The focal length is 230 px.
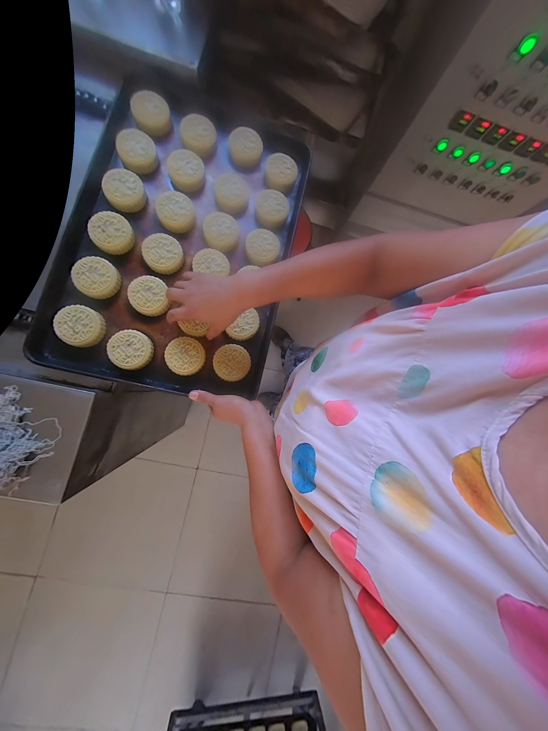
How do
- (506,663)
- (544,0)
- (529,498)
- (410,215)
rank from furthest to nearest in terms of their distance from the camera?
(410,215) > (544,0) > (529,498) > (506,663)

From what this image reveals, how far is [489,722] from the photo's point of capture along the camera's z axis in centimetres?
9.7

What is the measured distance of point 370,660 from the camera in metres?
0.136

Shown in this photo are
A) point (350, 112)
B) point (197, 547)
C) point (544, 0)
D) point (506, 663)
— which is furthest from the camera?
point (197, 547)

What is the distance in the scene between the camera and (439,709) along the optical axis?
0.107 meters

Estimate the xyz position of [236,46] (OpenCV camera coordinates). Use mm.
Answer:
(-93, -801, 581)

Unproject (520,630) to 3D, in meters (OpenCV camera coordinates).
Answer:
(0.111, 0.120, 0.104)

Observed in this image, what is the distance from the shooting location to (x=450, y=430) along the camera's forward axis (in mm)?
172

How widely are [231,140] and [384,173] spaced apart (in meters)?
0.672

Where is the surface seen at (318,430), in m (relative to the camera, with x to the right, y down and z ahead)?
(0.047, 0.069, 0.245)

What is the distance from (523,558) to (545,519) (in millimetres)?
22

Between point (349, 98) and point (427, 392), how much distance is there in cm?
92.5

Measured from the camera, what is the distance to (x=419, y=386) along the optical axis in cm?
20.1

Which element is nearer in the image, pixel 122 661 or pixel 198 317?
pixel 198 317

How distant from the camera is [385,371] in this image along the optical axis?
231mm

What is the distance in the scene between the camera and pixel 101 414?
16.10 inches

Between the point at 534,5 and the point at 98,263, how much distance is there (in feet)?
3.387

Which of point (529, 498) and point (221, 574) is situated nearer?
point (529, 498)

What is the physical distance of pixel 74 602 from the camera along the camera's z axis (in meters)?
1.085

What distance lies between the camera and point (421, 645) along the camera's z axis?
0.120 m

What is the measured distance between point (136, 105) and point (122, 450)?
0.704m

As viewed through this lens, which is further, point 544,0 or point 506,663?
point 544,0

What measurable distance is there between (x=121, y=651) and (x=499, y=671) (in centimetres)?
167.3
